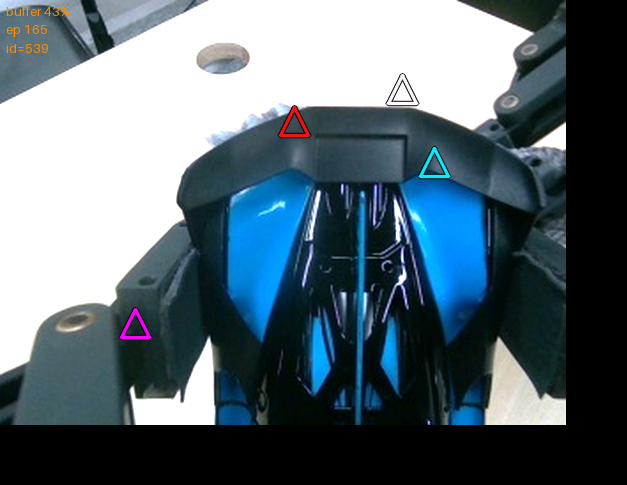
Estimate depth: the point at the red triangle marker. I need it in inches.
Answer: 3 inches or so.
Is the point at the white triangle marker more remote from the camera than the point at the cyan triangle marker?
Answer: Yep
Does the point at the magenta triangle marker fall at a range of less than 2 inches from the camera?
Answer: Nope
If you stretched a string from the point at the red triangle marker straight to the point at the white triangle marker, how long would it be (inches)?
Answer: Best guess: 12 inches.
